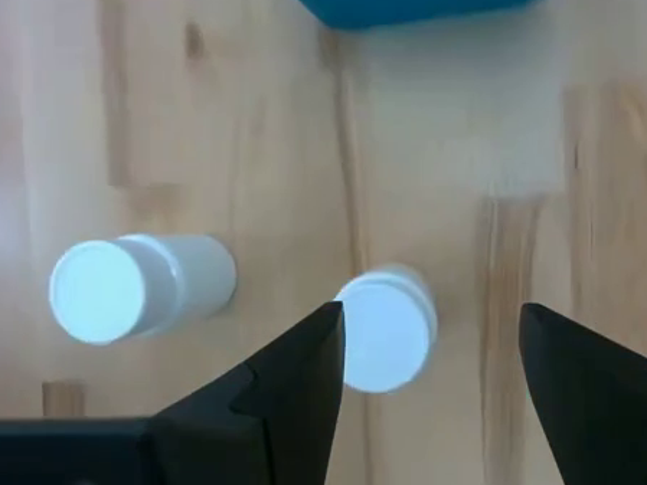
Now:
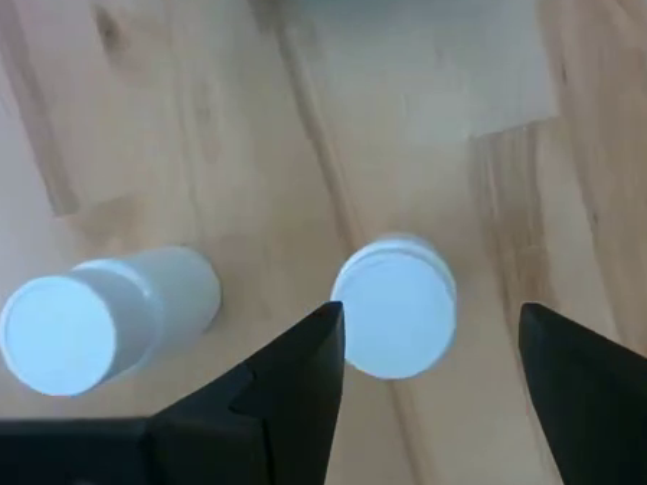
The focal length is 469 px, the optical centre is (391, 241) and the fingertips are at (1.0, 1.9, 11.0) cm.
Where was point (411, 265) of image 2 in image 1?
[401, 301]
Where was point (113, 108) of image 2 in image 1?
[180, 106]
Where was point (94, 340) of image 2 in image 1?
[124, 303]
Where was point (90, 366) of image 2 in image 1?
[117, 323]
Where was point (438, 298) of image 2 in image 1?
[417, 332]
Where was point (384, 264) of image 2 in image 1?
[379, 293]
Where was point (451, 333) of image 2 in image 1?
[424, 363]
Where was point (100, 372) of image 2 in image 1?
[123, 330]
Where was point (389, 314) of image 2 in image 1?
[374, 336]
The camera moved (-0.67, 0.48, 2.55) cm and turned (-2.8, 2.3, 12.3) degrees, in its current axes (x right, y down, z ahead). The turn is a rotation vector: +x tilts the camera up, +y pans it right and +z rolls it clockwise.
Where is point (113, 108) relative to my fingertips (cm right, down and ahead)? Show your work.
Match in image 1: (180, 106)
Lens distortion: small
Corrected for the turn = (180, 106) rotated by (2.8, -2.3, -12.3) degrees = (127, 130)
Disparity in y = 130 - 108 = 22 px
Pixels from centre = 130 - 241 = -111 px
Depth = (focal length × move down - pixels from centre × move ahead) / disparity = (469 × 0.48 - (-111) × 2.55) / 22 = (225.12 - (-283.05)) / 22 = 508.17 / 22 = 23.1 cm
Right of the camera ≈ -13.9 cm
Down from the camera ≈ -6.7 cm
From the fingertips = (right, down, depth) - fingertips = (-13.9, -6.7, 23.1) - (1.0, 1.9, 11.0) = (-14.9, -8.6, 12.1) cm
Between the fingers? no
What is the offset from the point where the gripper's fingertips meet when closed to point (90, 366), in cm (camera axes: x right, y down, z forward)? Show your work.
Match in image 1: (117, 323)
Lens distortion: small
Corrected for the turn = (117, 323) rotated by (2.8, -2.3, -12.3) degrees = (116, 360)
Disparity in x = 116 - 90 = 26 px
Pixels from centre = 116 - 391 = -275 px
Depth = (focal length × move right - pixels from centre × move ahead) / disparity = (469 × (-0.67) - (-275) × 2.55) / 26 = (-314.23 - (-701.25)) / 26 = 387.02 / 26 = 14.9 cm
Right of the camera = (x - centre x) × depth / focal length = (90 - 391) × 14.9 / 469 = -9.6 cm
Down from the camera = (y - centre y) × depth / focal length = (366 - 241) × 14.9 / 469 = 4.0 cm
From the fingertips = (right, down, depth) - fingertips = (-9.6, 4.0, 14.9) - (1.0, 1.9, 11.0) = (-10.6, 2.1, 3.9) cm
Between the fingers? no
